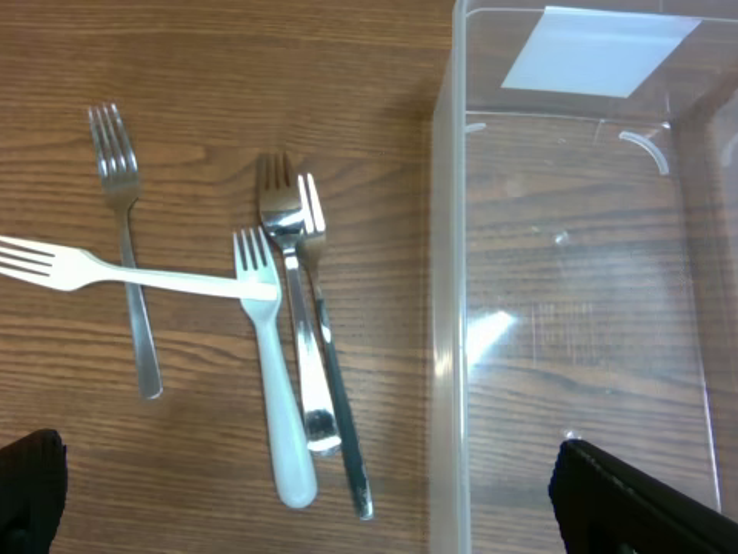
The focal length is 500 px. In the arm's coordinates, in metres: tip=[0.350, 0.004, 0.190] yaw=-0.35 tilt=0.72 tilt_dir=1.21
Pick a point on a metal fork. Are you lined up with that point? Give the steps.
Metal fork: pixel (282, 210)
Where the gripper would land, going straight down: (307, 426)
Gap right in the picture ≈ -0.017 m
Gap up in the picture ≈ 0.128 m
Picture right, in the arm's axes = (cos(yaw), sin(yaw)) = (cos(-0.35), sin(-0.35)) = (0.939, -0.343)
Picture up, in the arm's axes = (-sin(yaw), cos(yaw)) = (0.343, 0.939)
Move = gap right * picture right + gap up * picture up = -0.017 * (0.939, -0.343) + 0.128 * (0.343, 0.939) = (0.028, 0.126) m
Goal = tip + move = (0.350, 0.004) + (0.028, 0.126) = (0.378, 0.130) m
Length of the move = sqrt(0.028^2 + 0.126^2) = 0.129 m
Lined up (within 0.02 m)? 0.129 >= 0.02, so no
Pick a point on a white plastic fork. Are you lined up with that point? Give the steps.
White plastic fork: pixel (62, 268)
Where the gripper would land, going straight down: (307, 426)
Gap right in the picture ≈ -0.151 m
Gap up in the picture ≈ 0.091 m
Picture right, in the arm's axes = (cos(yaw), sin(yaw)) = (cos(-0.35), sin(-0.35)) = (0.939, -0.343)
Picture up, in the arm's axes = (-sin(yaw), cos(yaw)) = (0.343, 0.939)
Move = gap right * picture right + gap up * picture up = -0.151 * (0.939, -0.343) + 0.091 * (0.343, 0.939) = (-0.111, 0.137) m
Goal = tip + move = (0.350, 0.004) + (-0.111, 0.137) = (0.239, 0.141) m
Length of the move = sqrt((-0.111)^2 + 0.137^2) = 0.176 m
Lined up (within 0.02 m)? 0.176 >= 0.02, so no
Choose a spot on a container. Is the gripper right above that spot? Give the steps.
Container: pixel (615, 166)
Where the gripper would land, going straight down: (307, 426)
Gap right in the picture ≈ 0.202 m
Gap up in the picture ≈ 0.165 m
Picture right, in the arm's axes = (cos(yaw), sin(yaw)) = (cos(-0.35), sin(-0.35)) = (0.939, -0.343)
Picture up, in the arm's axes = (-sin(yaw), cos(yaw)) = (0.343, 0.939)
Move = gap right * picture right + gap up * picture up = 0.202 * (0.939, -0.343) + 0.165 * (0.343, 0.939) = (0.246, 0.086) m
Goal = tip + move = (0.350, 0.004) + (0.246, 0.086) = (0.596, 0.090) m
Length of the move = sqrt(0.246^2 + 0.086^2) = 0.261 m
Lined up (within 0.02 m)? 0.261 >= 0.02, so no
